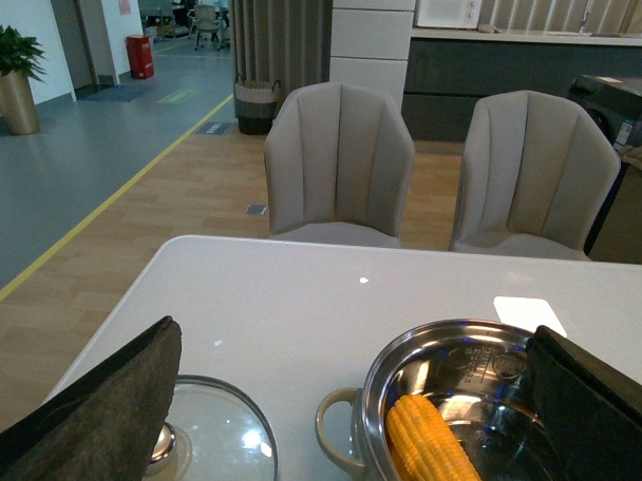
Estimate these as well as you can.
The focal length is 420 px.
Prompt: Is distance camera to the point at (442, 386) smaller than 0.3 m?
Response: Nope.

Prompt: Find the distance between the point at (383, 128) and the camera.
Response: 1.4 m.

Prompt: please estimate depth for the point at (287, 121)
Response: 1.4 m.

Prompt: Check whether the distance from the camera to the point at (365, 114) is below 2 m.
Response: Yep.

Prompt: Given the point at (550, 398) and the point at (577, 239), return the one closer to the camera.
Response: The point at (550, 398).

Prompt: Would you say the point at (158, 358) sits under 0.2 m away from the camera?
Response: Yep.

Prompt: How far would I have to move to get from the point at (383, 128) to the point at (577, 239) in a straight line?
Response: 0.7 m.

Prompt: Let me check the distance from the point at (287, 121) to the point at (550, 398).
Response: 1.3 m.

